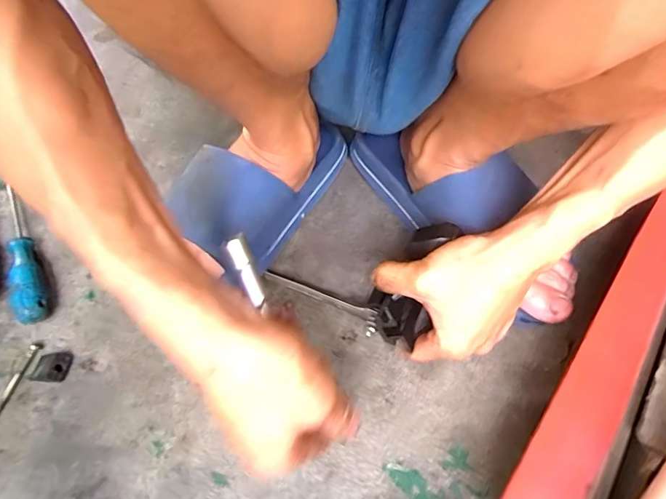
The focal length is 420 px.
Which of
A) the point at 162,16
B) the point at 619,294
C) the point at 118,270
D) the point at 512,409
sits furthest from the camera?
the point at 512,409

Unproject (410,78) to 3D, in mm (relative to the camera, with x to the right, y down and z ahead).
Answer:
(55, -122, 301)

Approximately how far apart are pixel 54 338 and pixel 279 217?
0.764 feet

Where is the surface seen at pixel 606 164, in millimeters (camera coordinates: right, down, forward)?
(180, -56, 280)

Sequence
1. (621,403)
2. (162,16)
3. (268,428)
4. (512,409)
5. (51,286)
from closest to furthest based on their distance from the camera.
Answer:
(162,16) → (268,428) → (621,403) → (512,409) → (51,286)

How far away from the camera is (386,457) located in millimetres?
327

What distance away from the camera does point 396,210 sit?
44.6cm

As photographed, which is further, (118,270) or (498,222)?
(498,222)

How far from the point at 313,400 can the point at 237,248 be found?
0.093 metres

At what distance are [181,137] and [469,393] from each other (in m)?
0.435

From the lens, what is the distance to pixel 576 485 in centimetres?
26.2

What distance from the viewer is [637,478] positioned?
0.898 ft

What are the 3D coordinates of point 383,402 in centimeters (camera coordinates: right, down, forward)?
(4.2, 12.7, 34.9)

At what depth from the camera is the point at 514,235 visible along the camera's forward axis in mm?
295

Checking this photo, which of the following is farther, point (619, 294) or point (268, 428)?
point (619, 294)

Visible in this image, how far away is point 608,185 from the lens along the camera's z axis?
0.909 feet

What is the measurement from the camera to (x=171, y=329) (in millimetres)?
206

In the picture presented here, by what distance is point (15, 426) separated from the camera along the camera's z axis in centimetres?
33.6

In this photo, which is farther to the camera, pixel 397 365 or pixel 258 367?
pixel 397 365

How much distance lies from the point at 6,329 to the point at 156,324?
0.911ft

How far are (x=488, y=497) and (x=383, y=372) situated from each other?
0.117 m

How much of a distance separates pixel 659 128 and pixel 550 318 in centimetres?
16.5

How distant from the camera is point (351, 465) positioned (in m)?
0.324
